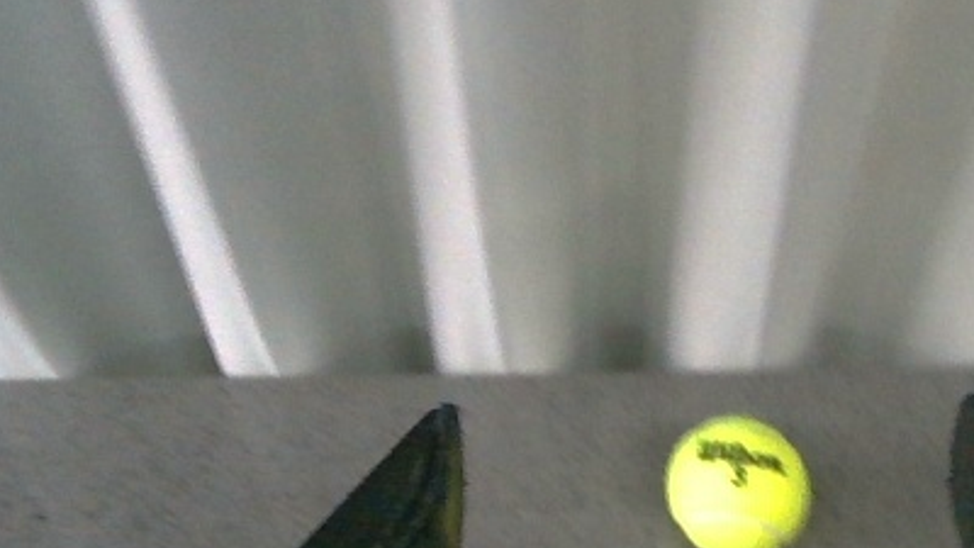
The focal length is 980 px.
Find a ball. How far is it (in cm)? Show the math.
Position in the image: (739, 488)
Edges: (665, 489), (812, 489)
Size in pixels = 812 - 665 = 147 px
Actual size ~ 7.2 cm
Distance = focal length * actual size / size in pixels = 980 * 7.2 / 147 = 48.0 cm
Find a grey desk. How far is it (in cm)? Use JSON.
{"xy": [69, 515], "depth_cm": 50.0}
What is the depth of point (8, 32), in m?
0.468
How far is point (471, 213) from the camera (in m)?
0.500
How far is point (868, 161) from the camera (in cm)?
50.8
